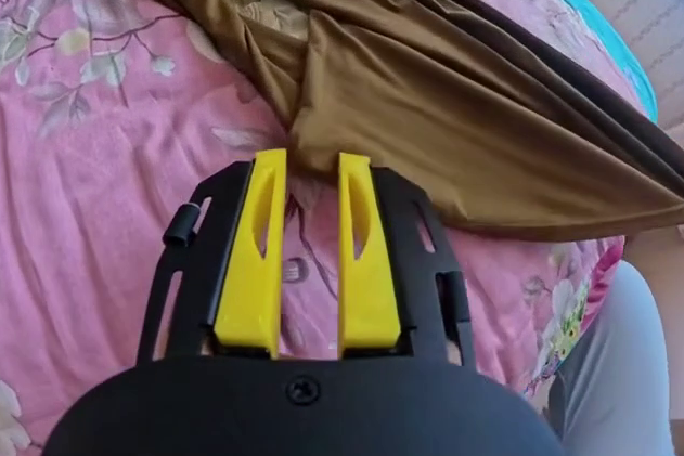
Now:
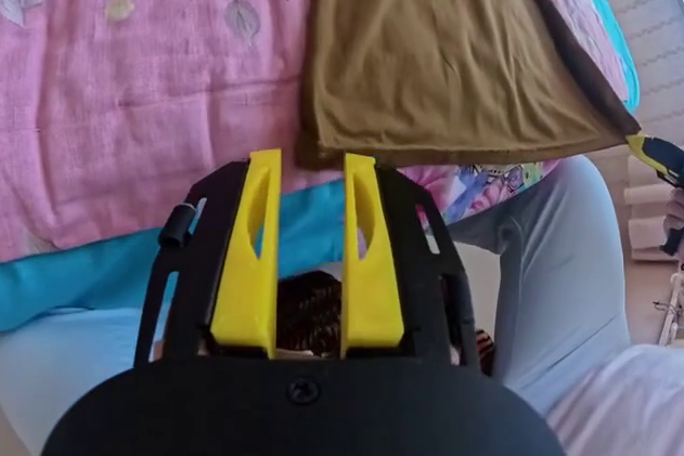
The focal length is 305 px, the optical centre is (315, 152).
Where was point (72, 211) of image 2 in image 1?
out of view
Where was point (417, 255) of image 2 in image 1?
on the gripper
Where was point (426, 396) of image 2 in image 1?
on the gripper
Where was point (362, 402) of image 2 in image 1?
on the gripper
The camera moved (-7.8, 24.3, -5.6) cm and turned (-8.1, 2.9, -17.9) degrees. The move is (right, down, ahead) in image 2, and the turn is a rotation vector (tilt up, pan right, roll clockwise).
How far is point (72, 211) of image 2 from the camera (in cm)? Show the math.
In image 1: out of view, so can't triangulate
Depth by eye ~ 13.5 cm
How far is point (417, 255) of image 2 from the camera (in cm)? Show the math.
In image 1: it moves with the camera, so can't triangulate
Depth by eye ~ 7.8 cm
